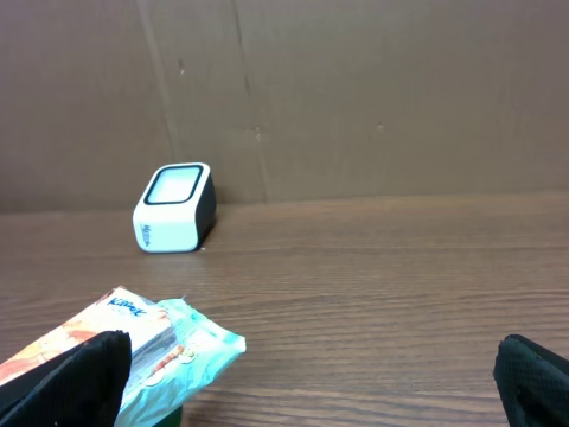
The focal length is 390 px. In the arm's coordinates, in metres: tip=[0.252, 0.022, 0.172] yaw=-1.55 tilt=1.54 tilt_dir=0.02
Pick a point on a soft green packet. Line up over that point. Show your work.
Soft green packet: pixel (213, 344)
Where the gripper would land: below the image
Offset right in the image ≈ -0.061 m
Offset up in the image ≈ 0.083 m
Image right, in the arm's axes = (cos(yaw), sin(yaw)) = (cos(-1.55), sin(-1.55)) = (0.021, -1.000)
Image up, in the arm's axes = (-sin(yaw), cos(yaw)) = (1.000, 0.021)
Move = offset right × image right + offset up × image up = -0.061 × (0.021, -1.000) + 0.083 × (1.000, 0.021) = (0.082, 0.063) m
New position = tip + move = (0.252, 0.022) + (0.082, 0.063) = (0.334, 0.085) m
Length of the move = √(0.082² + 0.063²) = 0.103 m
Lined up to begin with (within 0.02 m)? 0.103 ≥ 0.02, so no
